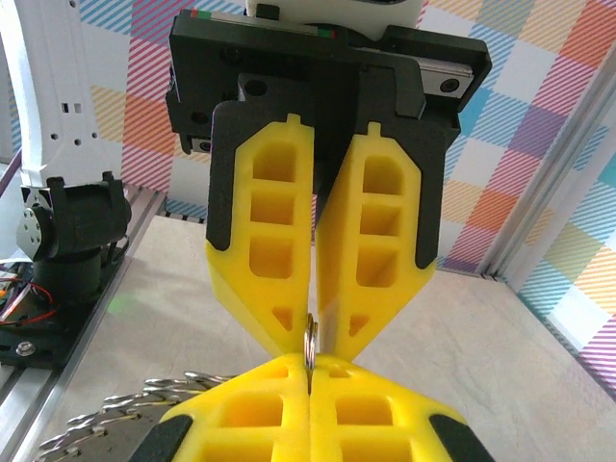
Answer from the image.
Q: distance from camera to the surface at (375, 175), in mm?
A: Close to 105 mm.
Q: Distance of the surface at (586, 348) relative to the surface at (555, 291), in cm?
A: The distance is about 11.7 cm.
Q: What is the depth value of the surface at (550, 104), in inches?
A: The depth is 27.5 in.
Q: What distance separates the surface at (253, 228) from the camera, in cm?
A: Close to 9.3 cm.
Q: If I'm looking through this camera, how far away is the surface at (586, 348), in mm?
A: The camera is 635 mm from the surface at (586, 348).
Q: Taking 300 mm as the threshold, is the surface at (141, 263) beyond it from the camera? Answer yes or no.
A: Yes.
